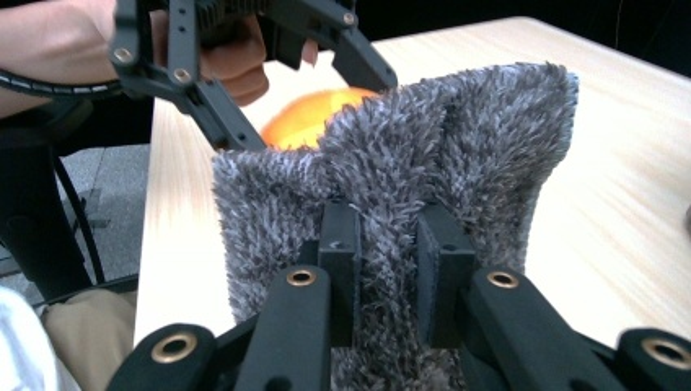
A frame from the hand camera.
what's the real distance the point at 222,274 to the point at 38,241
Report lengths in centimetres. 33.5 centimetres
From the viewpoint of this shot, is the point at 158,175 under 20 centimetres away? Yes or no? no
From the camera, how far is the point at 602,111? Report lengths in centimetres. 37.3 centimetres
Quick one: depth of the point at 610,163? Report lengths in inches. 12.1 inches
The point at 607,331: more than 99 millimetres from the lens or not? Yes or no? yes
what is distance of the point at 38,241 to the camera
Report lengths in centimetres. 42.1 centimetres
